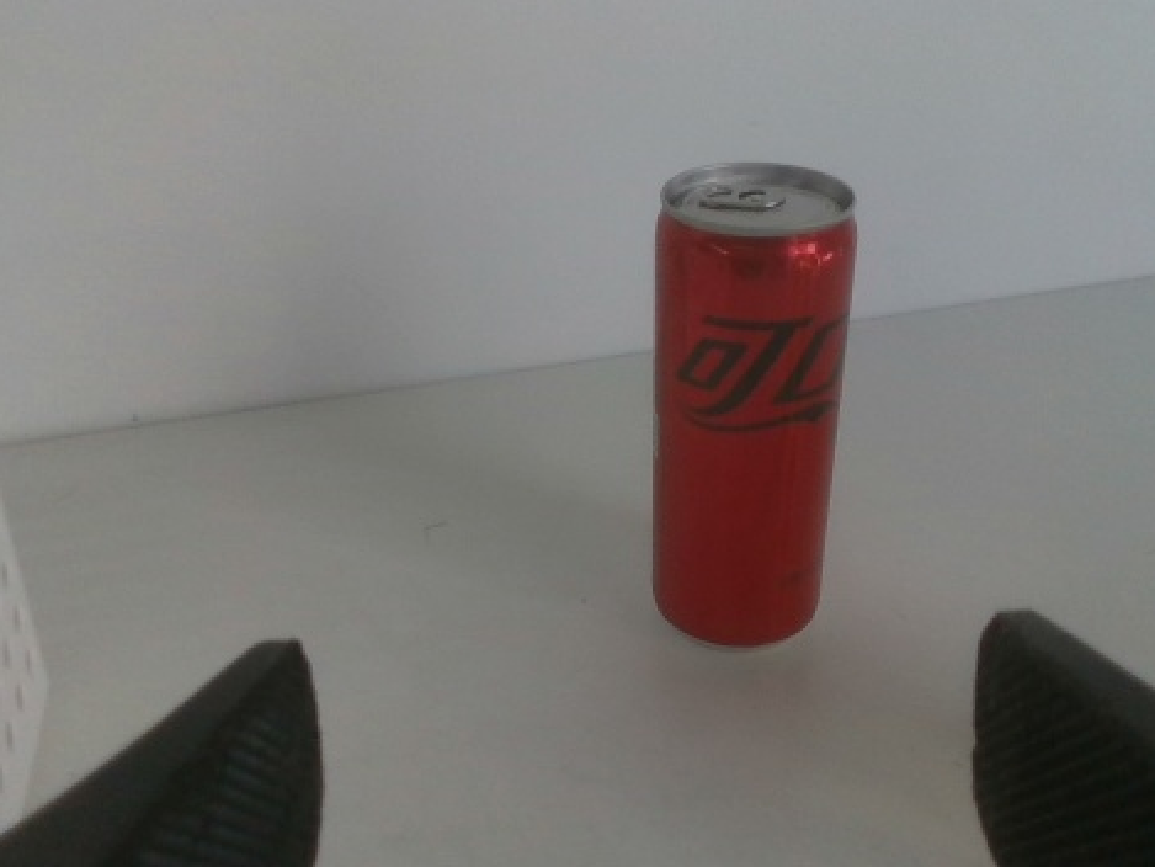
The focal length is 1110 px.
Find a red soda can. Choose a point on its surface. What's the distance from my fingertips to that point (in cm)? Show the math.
Where the fingertips would meet: at (653, 712), depth: about 11.9 cm
Red soda can: at (754, 237), depth: about 28.4 cm
Forward = object depth - fingertip depth = 28.4 - 11.9 = 16.5 cm
Right of the fingertips: about 3.1 cm
Down from the fingertips: about -7.8 cm
Straight-line distance = sqrt(forward^2 + right^2 + down^2) = sqrt(16.5^2 + 3.1^2 + (-7.8)^2) = 18.5 cm
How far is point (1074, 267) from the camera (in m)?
0.598
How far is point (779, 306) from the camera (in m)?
0.292
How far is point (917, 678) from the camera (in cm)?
36.0
